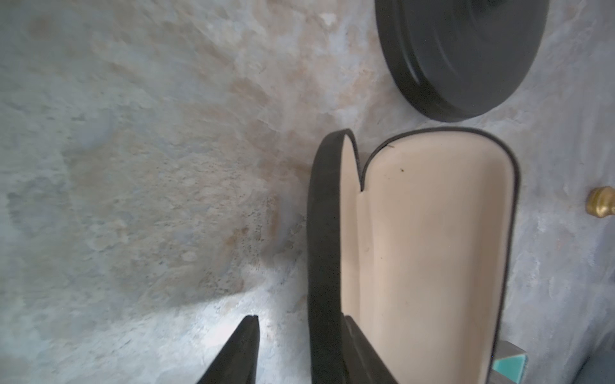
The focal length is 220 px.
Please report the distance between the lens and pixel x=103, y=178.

8.1cm

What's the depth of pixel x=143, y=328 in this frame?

9.3cm

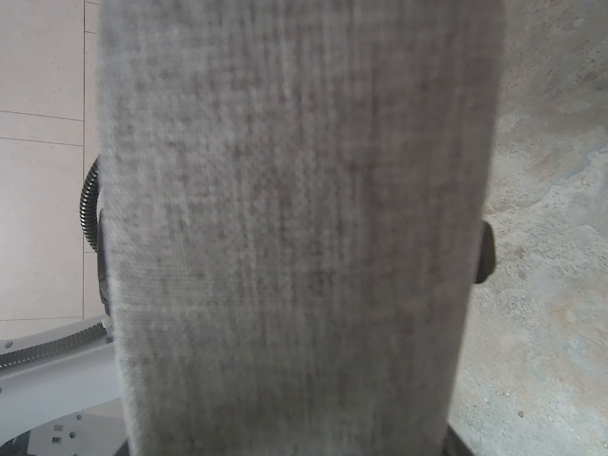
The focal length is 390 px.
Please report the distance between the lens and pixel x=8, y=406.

28.6cm

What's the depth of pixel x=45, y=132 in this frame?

58.8cm

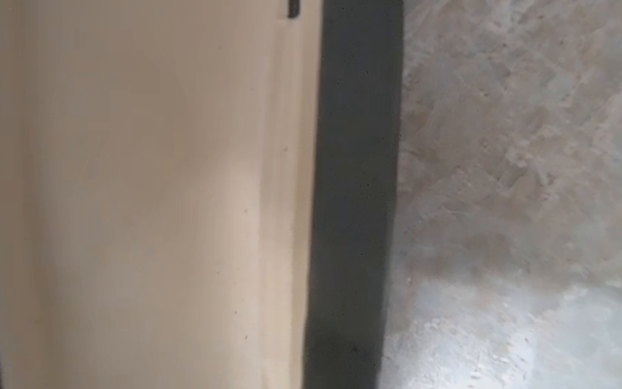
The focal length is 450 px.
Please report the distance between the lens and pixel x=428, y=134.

12.1cm

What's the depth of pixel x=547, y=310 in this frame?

11.5cm

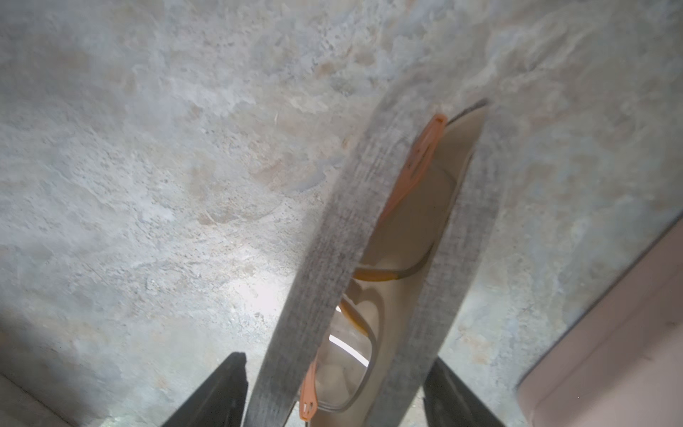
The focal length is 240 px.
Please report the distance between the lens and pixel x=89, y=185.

14.1cm

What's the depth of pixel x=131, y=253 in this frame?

14.8cm

